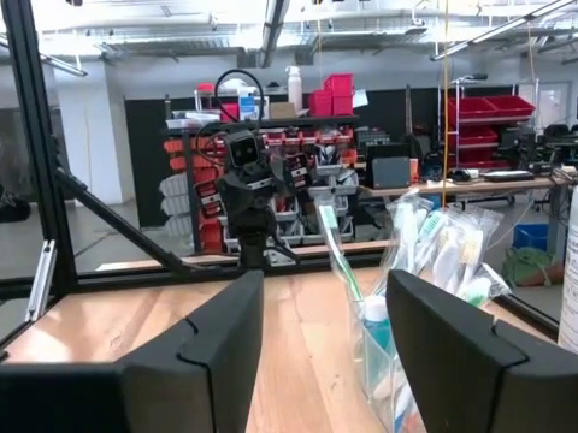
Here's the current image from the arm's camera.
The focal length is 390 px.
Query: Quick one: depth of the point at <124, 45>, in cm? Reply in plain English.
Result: The point at <124, 45> appears at a camera distance of 490.2 cm.
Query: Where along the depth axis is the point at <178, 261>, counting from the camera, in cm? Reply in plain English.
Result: The distance between the lens and the point at <178, 261> is 74.6 cm.
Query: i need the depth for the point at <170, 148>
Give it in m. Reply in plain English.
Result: Measured from the camera, the point at <170, 148> is 2.653 m away.
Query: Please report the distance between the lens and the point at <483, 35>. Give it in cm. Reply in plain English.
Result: The point at <483, 35> has a depth from the camera of 493.3 cm.
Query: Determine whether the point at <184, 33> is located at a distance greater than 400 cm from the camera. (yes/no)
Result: yes
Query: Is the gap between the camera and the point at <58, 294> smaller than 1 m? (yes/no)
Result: yes
